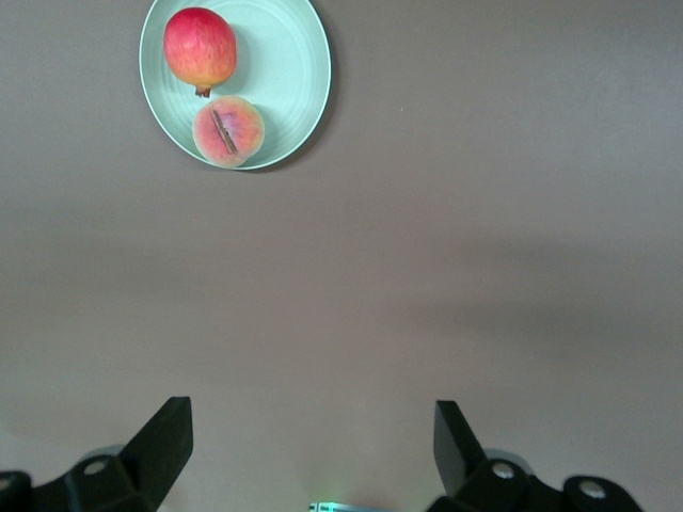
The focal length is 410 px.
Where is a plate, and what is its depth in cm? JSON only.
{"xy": [283, 72], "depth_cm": 49.8}
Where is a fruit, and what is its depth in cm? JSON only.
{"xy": [200, 45], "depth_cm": 43.9}
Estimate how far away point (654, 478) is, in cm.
60.5
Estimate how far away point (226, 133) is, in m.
0.462
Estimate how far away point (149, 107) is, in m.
0.491
